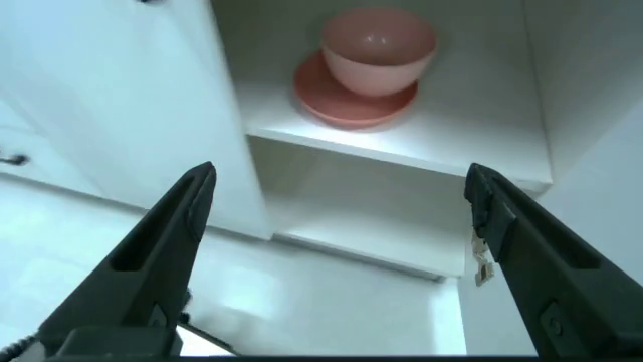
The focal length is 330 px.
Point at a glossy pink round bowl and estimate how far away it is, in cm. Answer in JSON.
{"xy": [378, 39], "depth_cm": 44.4}
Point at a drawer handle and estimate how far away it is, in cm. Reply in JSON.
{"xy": [16, 160], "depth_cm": 65.9}
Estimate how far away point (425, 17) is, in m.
0.533
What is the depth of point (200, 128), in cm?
41.4
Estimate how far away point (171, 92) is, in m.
0.372
